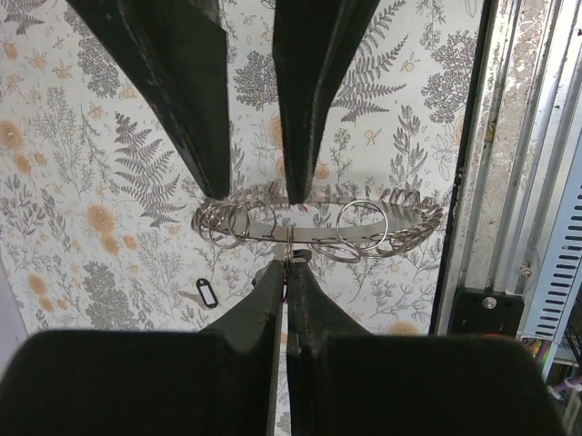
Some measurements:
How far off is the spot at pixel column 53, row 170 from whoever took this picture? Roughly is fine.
It's about 20in away.
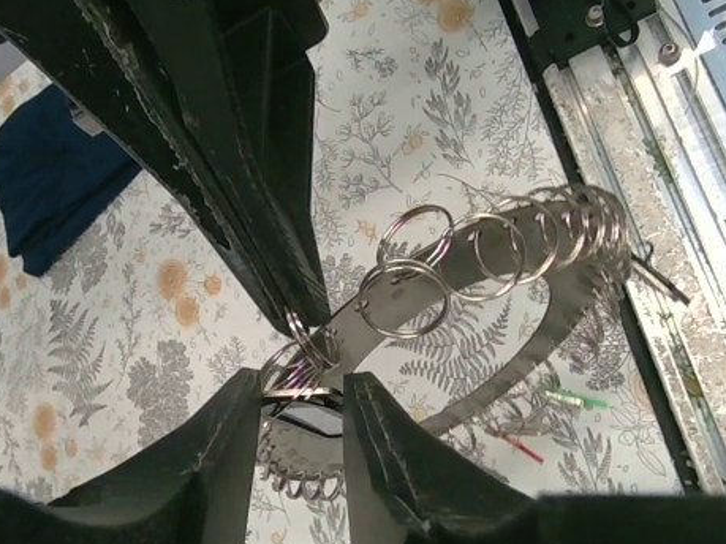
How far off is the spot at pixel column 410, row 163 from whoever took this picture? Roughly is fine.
It's about 20in away.
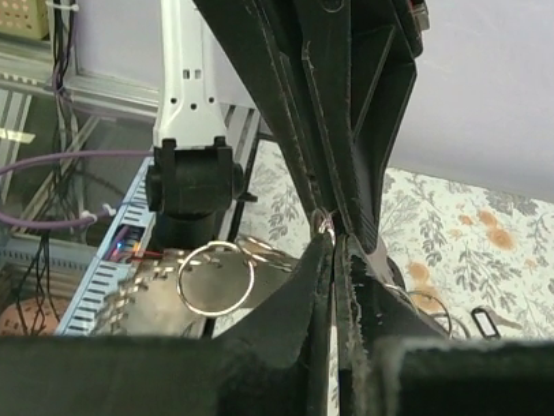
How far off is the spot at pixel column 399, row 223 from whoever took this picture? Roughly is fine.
It's about 28in away.
